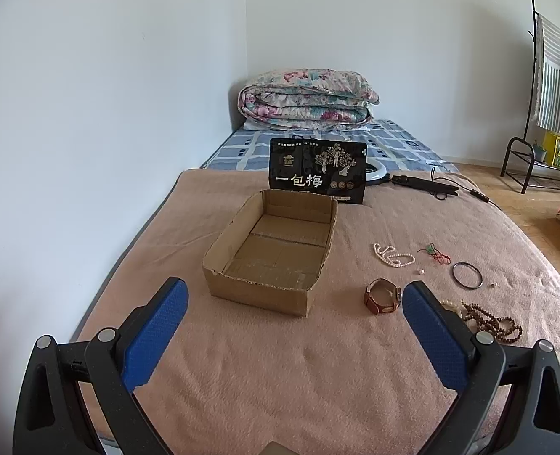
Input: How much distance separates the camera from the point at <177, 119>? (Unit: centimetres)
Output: approximately 69.3 centimetres
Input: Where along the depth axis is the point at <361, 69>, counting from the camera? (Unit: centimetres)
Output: approximately 148.1 centimetres
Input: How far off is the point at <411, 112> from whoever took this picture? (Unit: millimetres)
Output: approximately 1621 millimetres
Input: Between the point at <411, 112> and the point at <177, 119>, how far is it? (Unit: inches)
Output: approximately 65.9 inches
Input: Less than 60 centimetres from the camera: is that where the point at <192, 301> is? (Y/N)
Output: Y
